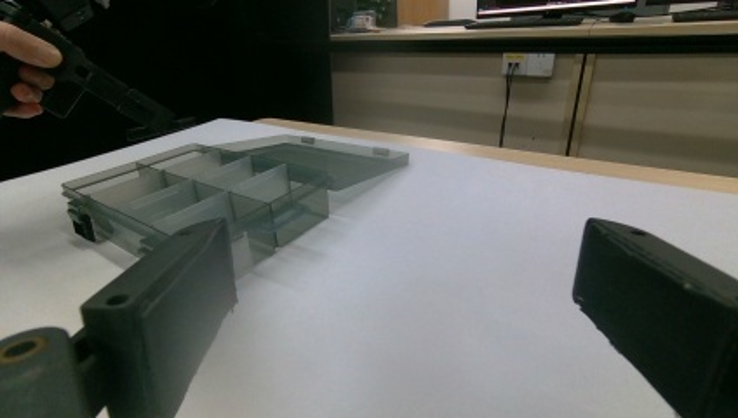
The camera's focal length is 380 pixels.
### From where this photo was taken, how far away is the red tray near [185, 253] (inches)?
not in view

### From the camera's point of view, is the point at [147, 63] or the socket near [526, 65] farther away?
the socket near [526, 65]

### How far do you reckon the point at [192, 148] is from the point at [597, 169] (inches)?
approximately 17.6 inches

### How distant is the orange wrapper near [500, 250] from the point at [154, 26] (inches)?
no orange wrapper visible

